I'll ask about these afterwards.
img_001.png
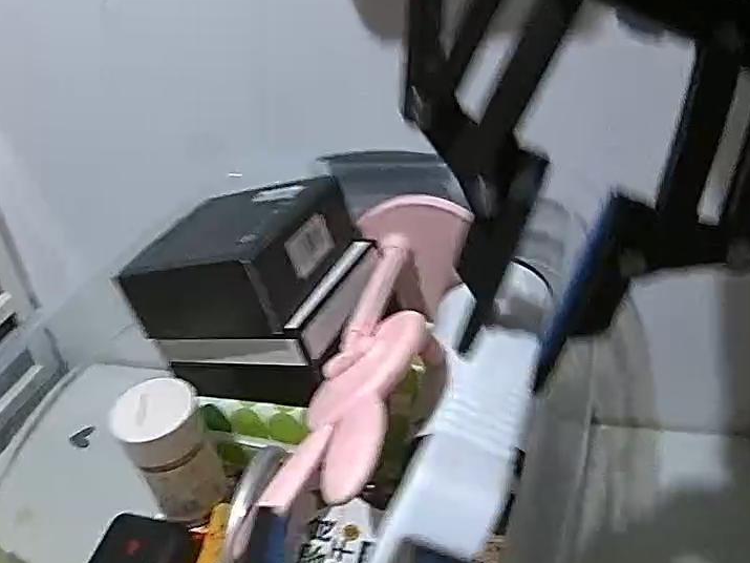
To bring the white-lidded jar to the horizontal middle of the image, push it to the right.
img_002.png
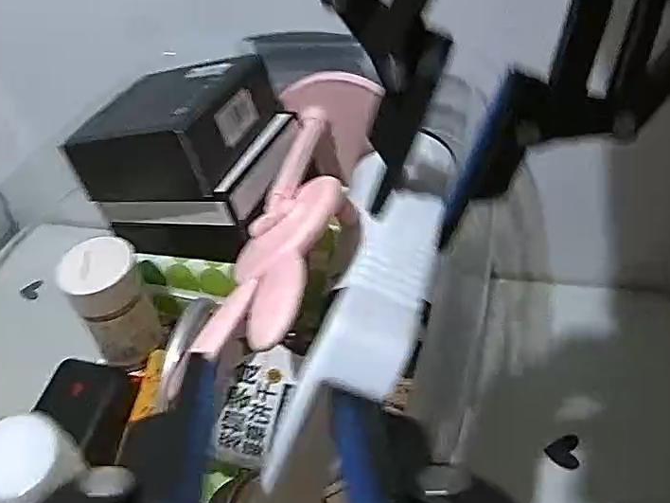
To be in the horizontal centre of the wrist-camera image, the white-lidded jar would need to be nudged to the right.
